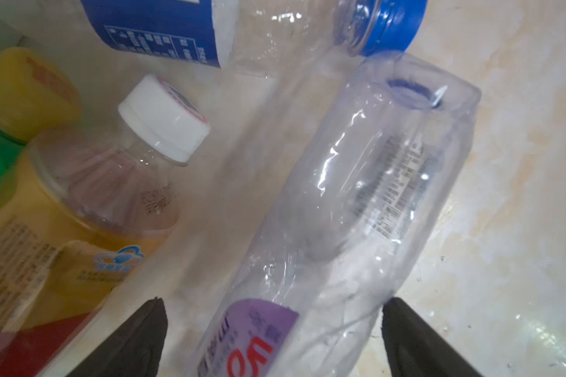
**If the photo were cut along a vertical line running between the blue-label bottle at pixel [153, 6] and the yellow-and-red-label bottle at pixel [56, 228], which piece would hold the yellow-and-red-label bottle at pixel [56, 228], the left or right one?**
Left

**Coming at the yellow-and-red-label bottle at pixel [56, 228] from the same side as the blue-label bottle at pixel [153, 6]: is that the right or left in the camera image?**
Right

